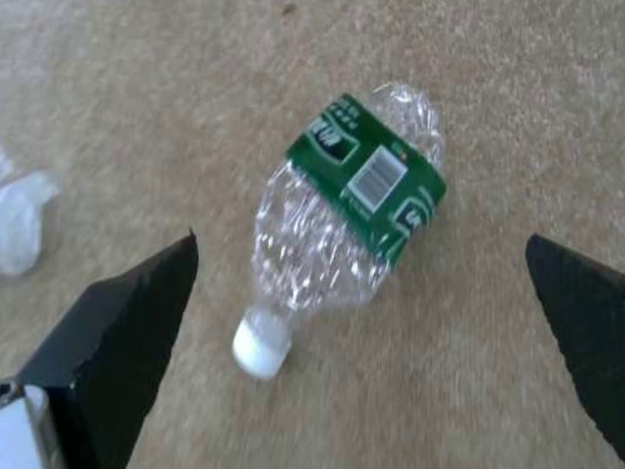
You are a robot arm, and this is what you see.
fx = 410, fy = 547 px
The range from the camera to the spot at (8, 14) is 0.467 m.
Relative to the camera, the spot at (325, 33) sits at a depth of 0.326 m.
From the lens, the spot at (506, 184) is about 0.247 m away.
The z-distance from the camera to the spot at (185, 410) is 0.268 m.
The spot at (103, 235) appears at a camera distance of 0.333 m.
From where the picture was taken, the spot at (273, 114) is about 0.318 m away.
